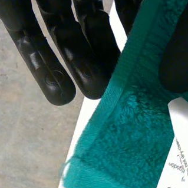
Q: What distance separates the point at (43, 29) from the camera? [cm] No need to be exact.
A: Around 50 centimeters.
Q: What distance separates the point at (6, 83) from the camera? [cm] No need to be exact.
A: Around 48 centimeters.
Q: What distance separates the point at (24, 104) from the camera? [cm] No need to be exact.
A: Around 49 centimeters.
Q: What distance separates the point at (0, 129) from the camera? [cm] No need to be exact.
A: Around 48 centimeters.
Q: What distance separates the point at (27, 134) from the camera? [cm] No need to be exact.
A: Around 50 centimeters.
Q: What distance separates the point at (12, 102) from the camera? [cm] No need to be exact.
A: Around 49 centimeters.
